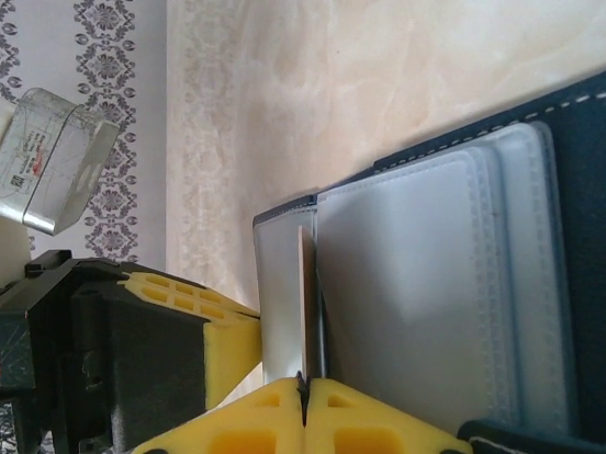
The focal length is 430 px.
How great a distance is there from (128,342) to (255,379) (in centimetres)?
8.7

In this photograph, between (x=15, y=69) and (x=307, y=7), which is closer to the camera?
(x=307, y=7)

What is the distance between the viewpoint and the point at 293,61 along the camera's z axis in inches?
6.42

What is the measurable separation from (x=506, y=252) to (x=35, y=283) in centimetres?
14.8

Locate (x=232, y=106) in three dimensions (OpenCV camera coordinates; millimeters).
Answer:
(-40, -68, 246)

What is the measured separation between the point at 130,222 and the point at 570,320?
2.092 feet

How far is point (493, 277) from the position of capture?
0.074 m

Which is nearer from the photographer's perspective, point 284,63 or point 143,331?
point 143,331

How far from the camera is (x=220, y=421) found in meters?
0.071

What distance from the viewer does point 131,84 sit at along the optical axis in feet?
1.922

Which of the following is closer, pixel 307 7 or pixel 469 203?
pixel 469 203

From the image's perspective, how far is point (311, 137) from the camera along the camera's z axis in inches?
5.91

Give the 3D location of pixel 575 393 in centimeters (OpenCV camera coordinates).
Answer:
(4.0, 2.4, 6.1)

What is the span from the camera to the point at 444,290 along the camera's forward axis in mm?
85

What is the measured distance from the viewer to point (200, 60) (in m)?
0.332

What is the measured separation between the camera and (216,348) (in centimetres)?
15.5

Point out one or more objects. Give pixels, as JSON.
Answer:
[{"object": "orange-yellow credit card", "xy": [306, 301]}]
